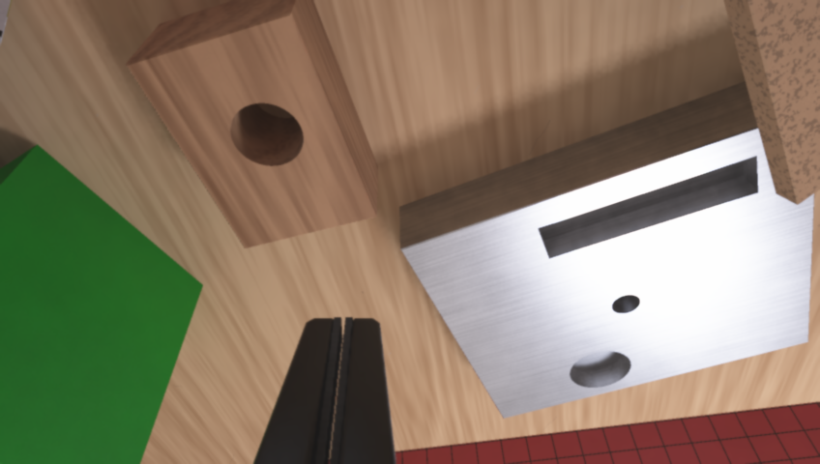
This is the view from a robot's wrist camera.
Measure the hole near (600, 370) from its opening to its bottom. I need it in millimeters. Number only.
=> 11
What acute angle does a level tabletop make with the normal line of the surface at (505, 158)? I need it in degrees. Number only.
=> 90
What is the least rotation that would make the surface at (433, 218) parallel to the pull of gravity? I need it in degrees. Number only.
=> 0
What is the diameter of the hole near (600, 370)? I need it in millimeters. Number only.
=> 32
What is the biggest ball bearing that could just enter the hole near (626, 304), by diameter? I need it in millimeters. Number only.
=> 13
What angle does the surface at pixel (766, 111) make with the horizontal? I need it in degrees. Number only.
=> 72
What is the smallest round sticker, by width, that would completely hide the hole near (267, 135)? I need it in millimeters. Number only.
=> 25
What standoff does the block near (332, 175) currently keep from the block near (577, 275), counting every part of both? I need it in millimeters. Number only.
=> 23
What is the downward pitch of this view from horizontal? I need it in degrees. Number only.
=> 50
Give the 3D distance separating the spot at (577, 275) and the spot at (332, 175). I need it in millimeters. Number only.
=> 117
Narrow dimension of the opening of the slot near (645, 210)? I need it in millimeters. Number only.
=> 19
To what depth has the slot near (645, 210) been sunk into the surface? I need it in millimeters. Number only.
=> 12
